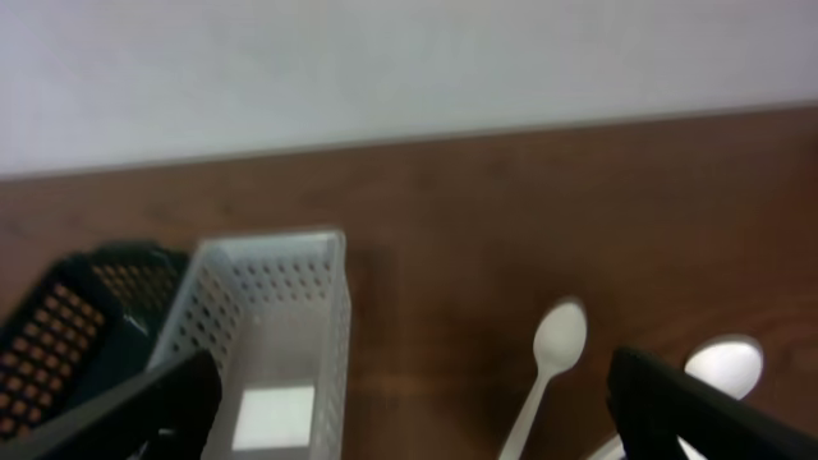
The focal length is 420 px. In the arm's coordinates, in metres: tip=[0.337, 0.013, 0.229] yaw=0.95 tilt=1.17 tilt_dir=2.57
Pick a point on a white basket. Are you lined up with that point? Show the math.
White basket: at (260, 311)
Where the gripper would land if it went straight down: below the picture
Offset right in the picture: about -0.165 m
Offset up in the picture: about 0.165 m
Picture right, in the arm's axes = (cos(yaw), sin(yaw)) = (cos(0.95), sin(0.95)) = (0.582, 0.813)
Picture up, in the arm's axes = (-sin(yaw), cos(yaw)) = (-0.813, 0.582)
Move = offset right * picture right + offset up * picture up = -0.165 * (0.582, 0.813) + 0.165 * (-0.813, 0.582) = (-0.230, -0.038) m
Goal = tip + move = (0.337, 0.013) + (-0.230, -0.038) = (0.107, -0.025) m
Length of the move = sqrt((-0.230)^2 + (-0.038)^2) = 0.233 m
Lined up (within 0.02 m)? 0.233 >= 0.02, so no
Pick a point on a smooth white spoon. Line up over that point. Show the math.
Smooth white spoon: at (725, 363)
Where the gripper would land if it went straight down: below the picture
Offset right in the picture: about 0.216 m
Offset up in the picture: about 0.099 m
Picture right, in the arm's axes = (cos(yaw), sin(yaw)) = (cos(0.95), sin(0.95)) = (0.582, 0.813)
Picture up, in the arm's axes = (-sin(yaw), cos(yaw)) = (-0.813, 0.582)
Move = offset right * picture right + offset up * picture up = 0.216 * (0.582, 0.813) + 0.099 * (-0.813, 0.582) = (0.045, 0.233) m
Goal = tip + move = (0.337, 0.013) + (0.045, 0.233) = (0.382, 0.246) m
Length of the move = sqrt(0.045^2 + 0.233^2) = 0.237 m
Lined up already (within 0.02 m)? 0.237 >= 0.02, so no
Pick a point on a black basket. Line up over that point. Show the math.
Black basket: at (81, 330)
Where the gripper would land if it went straight down: below the picture
Offset right in the picture: about -0.310 m
Offset up in the picture: about 0.135 m
Picture right, in the arm's axes = (cos(yaw), sin(yaw)) = (cos(0.95), sin(0.95)) = (0.582, 0.813)
Picture up, in the arm's axes = (-sin(yaw), cos(yaw)) = (-0.813, 0.582)
Move = offset right * picture right + offset up * picture up = -0.310 * (0.582, 0.813) + 0.135 * (-0.813, 0.582) = (-0.290, -0.173) m
Goal = tip + move = (0.337, 0.013) + (-0.290, -0.173) = (0.047, -0.160) m
Length of the move = sqrt((-0.290)^2 + (-0.173)^2) = 0.338 m
Lined up already (within 0.02 m)? 0.338 >= 0.02, so no
